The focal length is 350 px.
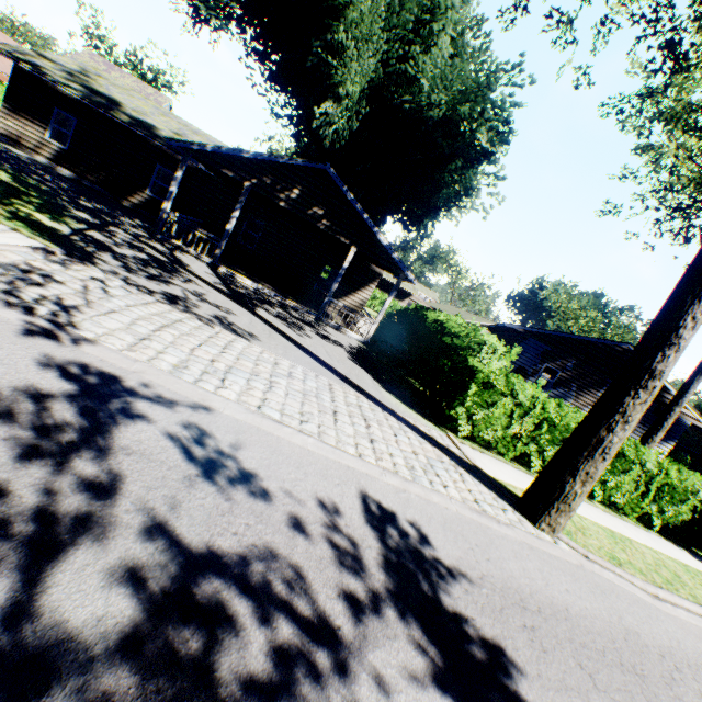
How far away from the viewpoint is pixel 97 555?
2.43 metres

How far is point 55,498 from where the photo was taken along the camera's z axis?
2.64 meters

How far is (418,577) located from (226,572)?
2.15 meters

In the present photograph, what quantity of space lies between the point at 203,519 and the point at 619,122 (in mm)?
13206

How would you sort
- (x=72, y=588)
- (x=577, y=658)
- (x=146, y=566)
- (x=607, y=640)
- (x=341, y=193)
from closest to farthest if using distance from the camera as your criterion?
(x=72, y=588), (x=146, y=566), (x=577, y=658), (x=607, y=640), (x=341, y=193)

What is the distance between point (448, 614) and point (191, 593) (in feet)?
8.38

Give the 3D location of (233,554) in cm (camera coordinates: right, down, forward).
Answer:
(-100, 172, 297)

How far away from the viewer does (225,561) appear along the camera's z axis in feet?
9.46

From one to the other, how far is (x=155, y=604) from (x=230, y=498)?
1212 millimetres

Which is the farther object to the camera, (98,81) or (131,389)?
(98,81)

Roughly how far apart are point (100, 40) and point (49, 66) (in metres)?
52.0

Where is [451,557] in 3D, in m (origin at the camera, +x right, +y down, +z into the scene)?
(1.28, 2.64, 4.48)

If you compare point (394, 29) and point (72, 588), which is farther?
point (394, 29)

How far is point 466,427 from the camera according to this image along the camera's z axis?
31.4 feet

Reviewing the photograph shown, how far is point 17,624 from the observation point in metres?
1.92

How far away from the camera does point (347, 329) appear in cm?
1630

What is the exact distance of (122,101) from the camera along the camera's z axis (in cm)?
1853

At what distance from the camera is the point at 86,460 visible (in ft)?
10.1

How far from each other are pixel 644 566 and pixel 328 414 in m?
7.75

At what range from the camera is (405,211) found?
29.0 metres

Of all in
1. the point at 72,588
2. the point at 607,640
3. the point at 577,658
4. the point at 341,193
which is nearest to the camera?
the point at 72,588

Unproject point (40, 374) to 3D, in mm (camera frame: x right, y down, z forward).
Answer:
(-3322, 252, 3750)

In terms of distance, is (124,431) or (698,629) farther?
(698,629)
